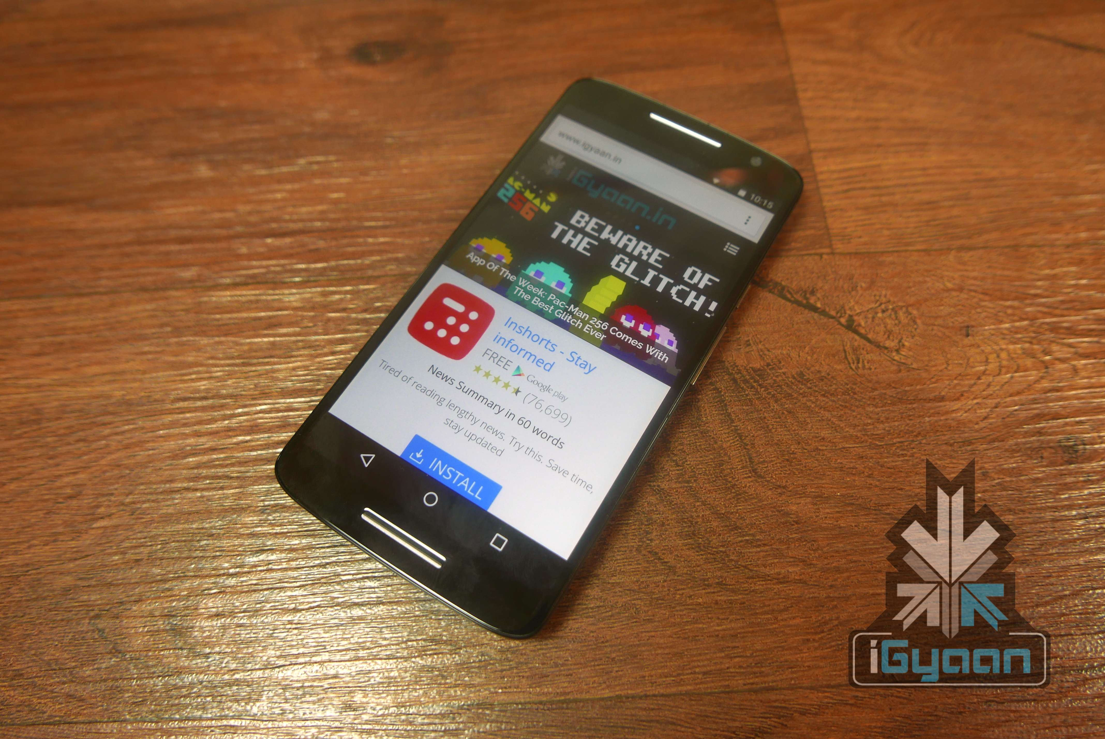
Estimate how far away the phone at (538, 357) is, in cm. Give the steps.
Edges: (681, 111), (388, 567)
True size across the view ≈ 14.3 cm
Size in the image = sqrt((681 - 388)^2 + (567 - 111)^2) = 542 px
Focal length ≈ 740 px
Distance = focal length * true size / size in the image = 740 * 14.3 / 542 = 19.5 cm
